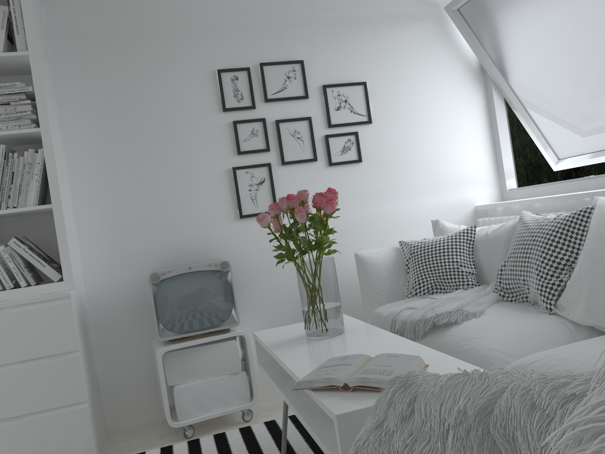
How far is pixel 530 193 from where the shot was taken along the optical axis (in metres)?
3.28

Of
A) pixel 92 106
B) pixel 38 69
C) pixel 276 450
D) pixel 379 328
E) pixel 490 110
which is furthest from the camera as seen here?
pixel 490 110

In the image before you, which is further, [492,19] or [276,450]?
[492,19]

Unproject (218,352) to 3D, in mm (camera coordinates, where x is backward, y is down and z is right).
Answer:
(-2664, 638, -428)

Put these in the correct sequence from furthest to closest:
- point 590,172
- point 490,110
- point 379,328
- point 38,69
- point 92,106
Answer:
point 590,172 → point 490,110 → point 92,106 → point 38,69 → point 379,328

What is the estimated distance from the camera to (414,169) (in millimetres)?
3401

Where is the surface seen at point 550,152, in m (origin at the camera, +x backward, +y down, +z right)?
(-3.53, -0.50, 1.67)

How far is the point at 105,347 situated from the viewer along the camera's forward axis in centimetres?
289

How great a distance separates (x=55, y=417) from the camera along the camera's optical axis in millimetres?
2413

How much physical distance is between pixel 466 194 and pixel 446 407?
9.32 feet

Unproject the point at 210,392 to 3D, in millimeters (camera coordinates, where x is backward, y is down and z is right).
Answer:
(-2638, 831, -466)

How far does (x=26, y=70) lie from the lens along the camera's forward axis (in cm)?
276

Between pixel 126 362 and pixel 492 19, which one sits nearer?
pixel 126 362

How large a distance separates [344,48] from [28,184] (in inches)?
78.4

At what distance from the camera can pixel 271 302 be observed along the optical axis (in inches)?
123

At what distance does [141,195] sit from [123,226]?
20cm

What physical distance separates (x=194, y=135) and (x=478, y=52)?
6.29ft

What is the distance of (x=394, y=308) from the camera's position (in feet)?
8.95

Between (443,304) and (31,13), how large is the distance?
2439mm

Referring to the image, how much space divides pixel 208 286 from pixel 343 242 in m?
0.96

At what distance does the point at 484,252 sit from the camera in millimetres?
2803

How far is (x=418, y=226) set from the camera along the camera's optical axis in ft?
11.1

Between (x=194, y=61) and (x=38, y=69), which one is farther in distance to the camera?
(x=194, y=61)
